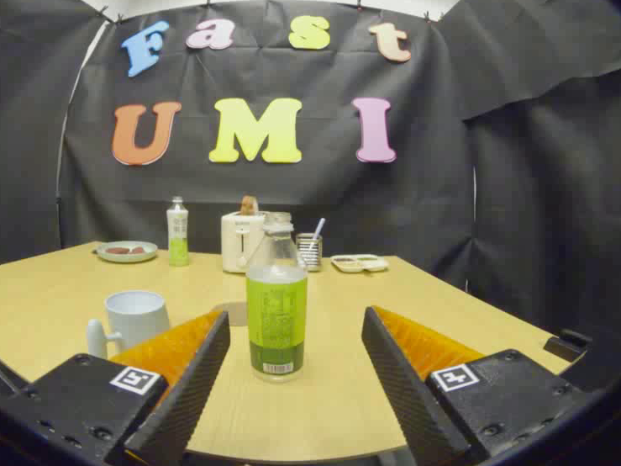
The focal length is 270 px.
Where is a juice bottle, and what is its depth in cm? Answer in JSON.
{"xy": [276, 302], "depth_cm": 23.6}
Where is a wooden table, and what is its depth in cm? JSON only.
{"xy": [331, 400], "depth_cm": 20.1}
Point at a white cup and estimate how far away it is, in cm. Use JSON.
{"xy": [134, 318], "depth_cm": 22.7}
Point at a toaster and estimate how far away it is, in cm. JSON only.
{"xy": [243, 240], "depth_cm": 67.8}
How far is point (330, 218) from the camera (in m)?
1.006
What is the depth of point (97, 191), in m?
0.948
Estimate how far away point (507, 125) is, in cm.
75.9
